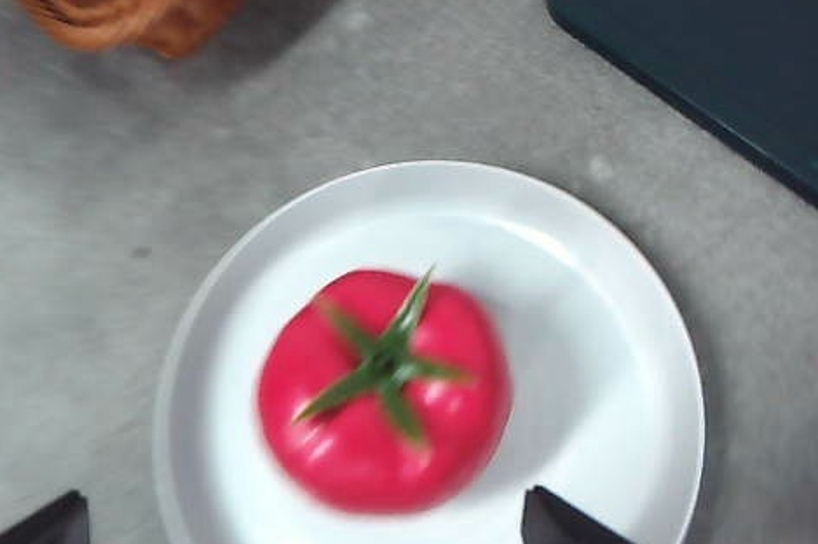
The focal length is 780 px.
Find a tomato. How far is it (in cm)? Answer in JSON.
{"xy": [386, 387], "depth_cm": 23.4}
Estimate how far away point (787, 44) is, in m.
0.276
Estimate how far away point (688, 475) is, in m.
0.241
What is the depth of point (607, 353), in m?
0.267
